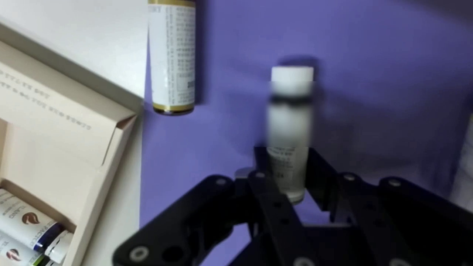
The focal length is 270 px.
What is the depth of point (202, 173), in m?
0.19
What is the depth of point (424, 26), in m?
0.14
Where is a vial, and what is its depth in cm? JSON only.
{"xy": [171, 13], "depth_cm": 13.3}
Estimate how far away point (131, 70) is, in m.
0.17
